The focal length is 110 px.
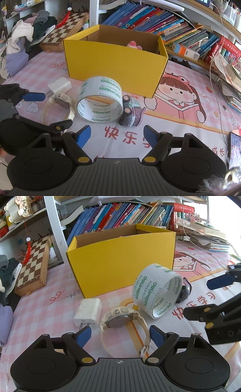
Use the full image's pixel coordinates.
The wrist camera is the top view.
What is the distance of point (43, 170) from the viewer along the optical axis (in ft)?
0.125

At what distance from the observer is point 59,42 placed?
386 mm

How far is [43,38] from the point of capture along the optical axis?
0.414 m

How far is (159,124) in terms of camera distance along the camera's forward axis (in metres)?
0.231

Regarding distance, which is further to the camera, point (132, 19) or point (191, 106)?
point (132, 19)

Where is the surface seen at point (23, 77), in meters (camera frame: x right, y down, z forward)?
(-0.337, -0.082, 0.297)

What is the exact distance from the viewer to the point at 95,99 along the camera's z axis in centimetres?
26.2

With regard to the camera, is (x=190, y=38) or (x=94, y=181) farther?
(x=190, y=38)

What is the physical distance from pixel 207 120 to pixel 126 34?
1.318ft

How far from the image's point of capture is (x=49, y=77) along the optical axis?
0.304 meters

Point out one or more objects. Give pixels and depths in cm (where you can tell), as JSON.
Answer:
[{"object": "pink plush", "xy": [133, 45], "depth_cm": 32.4}, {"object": "small toy car", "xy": [129, 112], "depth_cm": 19.4}, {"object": "tape roll", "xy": [100, 100], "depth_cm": 26.1}, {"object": "phone", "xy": [234, 150]}]

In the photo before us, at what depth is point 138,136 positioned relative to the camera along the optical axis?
210 millimetres

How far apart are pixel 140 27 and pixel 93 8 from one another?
25.3 centimetres

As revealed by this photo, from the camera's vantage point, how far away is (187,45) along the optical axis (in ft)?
1.476

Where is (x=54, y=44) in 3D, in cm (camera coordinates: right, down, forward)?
(-26.9, -24.1, 38.7)

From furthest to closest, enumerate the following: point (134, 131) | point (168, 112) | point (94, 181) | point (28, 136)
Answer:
point (168, 112)
point (134, 131)
point (28, 136)
point (94, 181)

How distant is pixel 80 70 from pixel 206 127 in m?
0.383

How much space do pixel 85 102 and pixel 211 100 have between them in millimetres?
437
